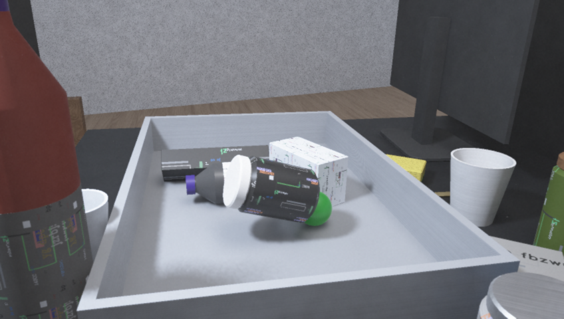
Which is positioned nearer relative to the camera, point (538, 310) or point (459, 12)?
point (538, 310)

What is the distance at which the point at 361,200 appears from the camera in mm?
699

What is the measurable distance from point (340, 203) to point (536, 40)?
2.033 ft

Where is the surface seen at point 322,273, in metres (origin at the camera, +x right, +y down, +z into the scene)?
(0.048, 0.136, 0.509)

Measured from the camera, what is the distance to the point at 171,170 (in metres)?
0.71

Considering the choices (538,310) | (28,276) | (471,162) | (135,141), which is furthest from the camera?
(135,141)

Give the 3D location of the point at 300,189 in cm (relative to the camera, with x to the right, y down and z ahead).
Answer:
(2.3, 3.7, 53.8)

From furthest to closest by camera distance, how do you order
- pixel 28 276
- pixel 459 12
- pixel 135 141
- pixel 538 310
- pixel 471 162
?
pixel 135 141 > pixel 459 12 > pixel 471 162 > pixel 28 276 > pixel 538 310

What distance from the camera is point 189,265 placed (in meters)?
0.52

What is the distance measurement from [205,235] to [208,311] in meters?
0.23

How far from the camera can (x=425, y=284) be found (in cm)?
40.0

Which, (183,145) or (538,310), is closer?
(538,310)

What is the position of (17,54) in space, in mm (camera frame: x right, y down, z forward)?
(-189, -75, 306)

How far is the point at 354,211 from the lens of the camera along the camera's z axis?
66.1 cm

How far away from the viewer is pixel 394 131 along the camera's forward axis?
104.9cm

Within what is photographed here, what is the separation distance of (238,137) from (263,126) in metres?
0.06

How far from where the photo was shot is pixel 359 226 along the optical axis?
0.62 metres

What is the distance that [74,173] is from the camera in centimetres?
35.2

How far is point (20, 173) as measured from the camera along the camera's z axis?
0.31m

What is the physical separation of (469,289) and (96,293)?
0.34 metres

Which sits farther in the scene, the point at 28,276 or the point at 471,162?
the point at 471,162

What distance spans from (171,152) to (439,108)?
22.56 inches

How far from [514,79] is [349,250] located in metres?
0.39
